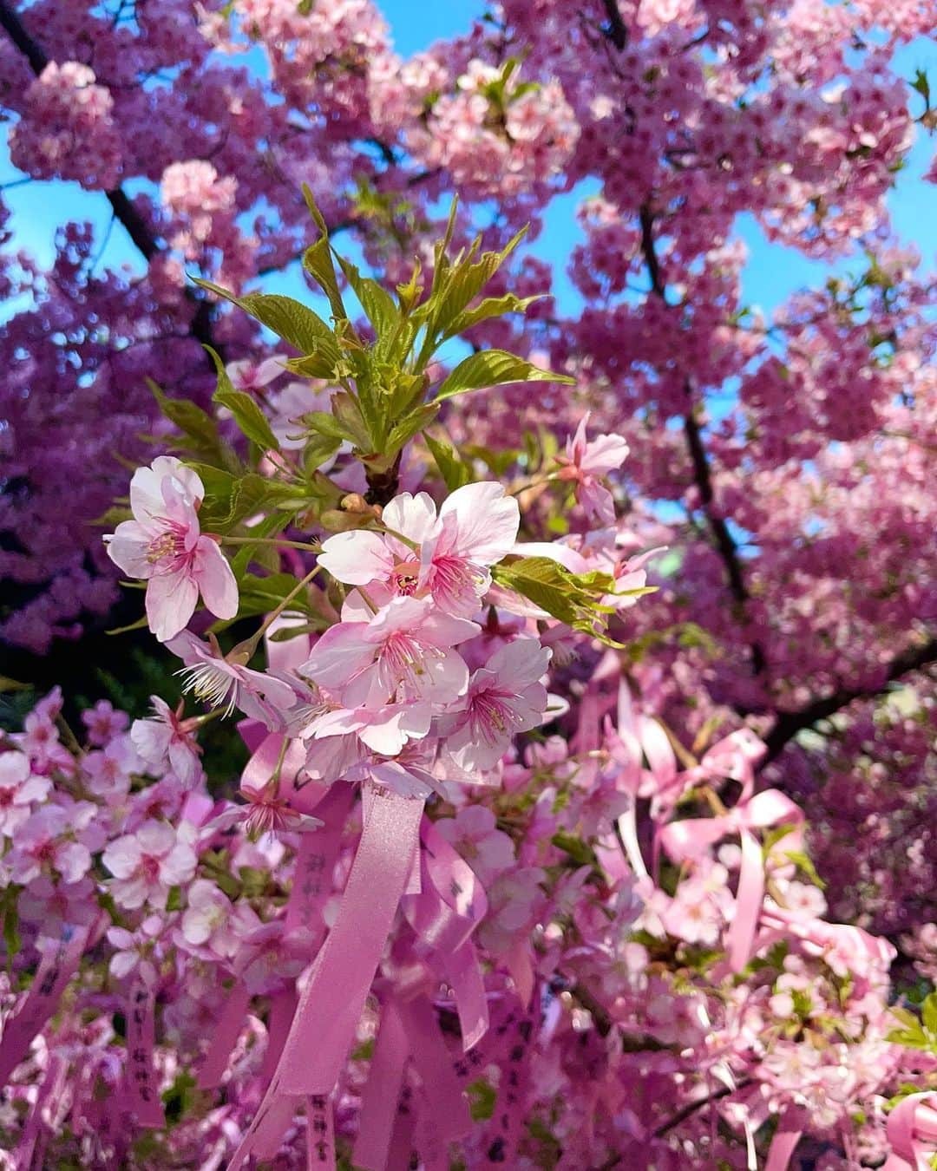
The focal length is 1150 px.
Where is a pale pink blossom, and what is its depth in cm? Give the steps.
Pixel: (431, 548)
Endpoints: (328, 569), (518, 525)
Size in the image = √((518 − 328)² + (569 − 525)²) = 195 px
Physical size ≈ 3.6 cm
Depth = focal length × physical size ÷ size in the image = 1150 × 3.6 ÷ 195 = 21.2 cm
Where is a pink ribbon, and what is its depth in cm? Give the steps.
Pixel: (452, 926)
Endpoints: (427, 819), (475, 1043)
Size in the image = √((475 − 427)² + (1043 − 819)²) = 229 px
Physical size ≈ 5.3 cm
Depth = focal length × physical size ÷ size in the image = 1150 × 5.3 ÷ 229 = 26.6 cm
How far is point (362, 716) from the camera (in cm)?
21.6
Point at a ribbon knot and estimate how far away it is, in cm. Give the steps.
Pixel: (732, 826)
Endpoints: (735, 732), (739, 971)
Size in the image = √((739 − 735)² + (971 − 732)²) = 239 px
Physical size ≈ 7.6 cm
Depth = focal length × physical size ÷ size in the image = 1150 × 7.6 ÷ 239 = 36.6 cm
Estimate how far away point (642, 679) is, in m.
0.434
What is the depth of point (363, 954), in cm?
23.6
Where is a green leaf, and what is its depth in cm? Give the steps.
Pixel: (285, 320)
Endpoints: (197, 280), (337, 347)
Size in the image = √((337 − 197)² + (347 − 280)²) = 155 px
Physical size ≈ 3.3 cm
Depth = focal length × physical size ÷ size in the image = 1150 × 3.3 ÷ 155 = 24.5 cm
